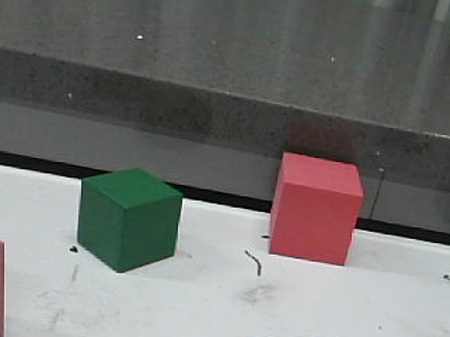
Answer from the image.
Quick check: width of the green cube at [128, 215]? About 6.4 centimeters
